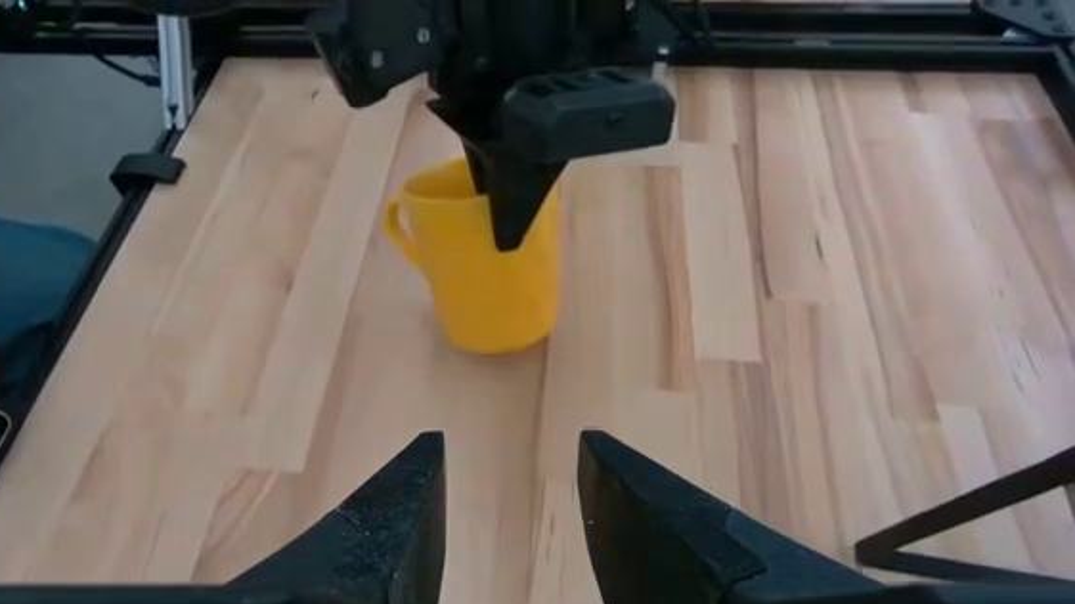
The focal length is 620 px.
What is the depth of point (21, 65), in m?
2.177
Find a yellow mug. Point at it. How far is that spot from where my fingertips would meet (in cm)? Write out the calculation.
Where the fingertips would meet: pixel (516, 452), depth ≈ 10.9 cm
Yellow mug: pixel (492, 285), depth ≈ 34.8 cm
Ahead = object depth − fingertip depth = 34.8 − 10.9 = 23.9 cm
Right of the fingertips ≈ 0.9 cm
Down from the fingertips ≈ -5.3 cm
Distance = √(ahead² + right² + down²) = √(23.9² + 0.9² + (-5.3)²) = 24.5 cm
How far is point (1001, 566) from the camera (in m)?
0.316
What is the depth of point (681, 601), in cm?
6.8
